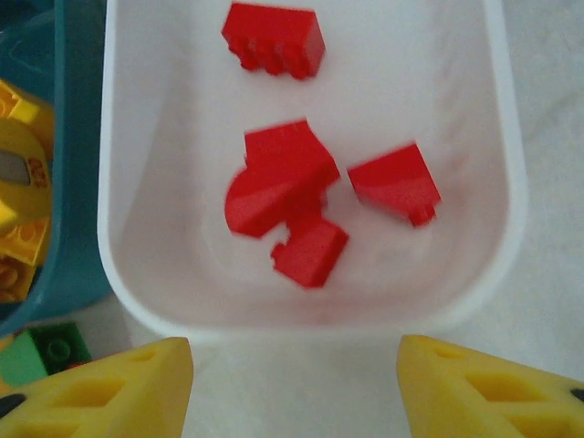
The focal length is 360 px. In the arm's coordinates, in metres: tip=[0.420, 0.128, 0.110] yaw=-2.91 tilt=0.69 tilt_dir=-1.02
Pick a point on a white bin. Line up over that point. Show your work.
White bin: pixel (429, 82)
Where the gripper would land: (315, 339)
Error right in the picture ~ 0.052 m
Error up in the picture ~ 0.122 m
Picture right, in the arm's axes = (cos(yaw), sin(yaw)) = (cos(-2.91), sin(-2.91)) = (-0.973, -0.230)
Picture up, in the arm's axes = (-sin(yaw), cos(yaw)) = (0.230, -0.973)
Move = error right * picture right + error up * picture up = 0.052 * (-0.973, -0.230) + 0.122 * (0.230, -0.973) = (-0.023, -0.131) m
Target = tip + move = (0.420, 0.128) + (-0.023, -0.131) = (0.397, -0.003) m
Distance to move = sqrt((-0.023)**2 + (-0.131)**2) = 0.133 m
Lined up to begin with (within 0.02 m)? 0.133 >= 0.02, so no
